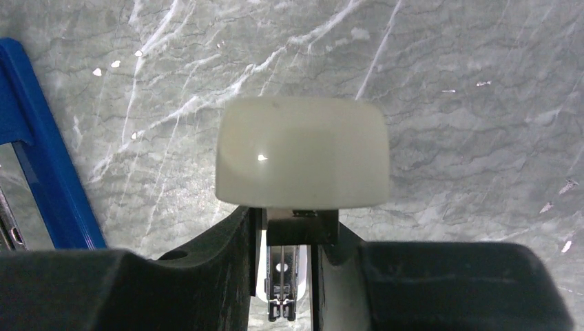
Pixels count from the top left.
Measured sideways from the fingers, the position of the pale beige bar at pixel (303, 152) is 0.7 centimeters to the right.
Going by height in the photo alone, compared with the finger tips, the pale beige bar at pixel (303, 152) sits higher.
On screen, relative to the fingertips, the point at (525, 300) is lower.
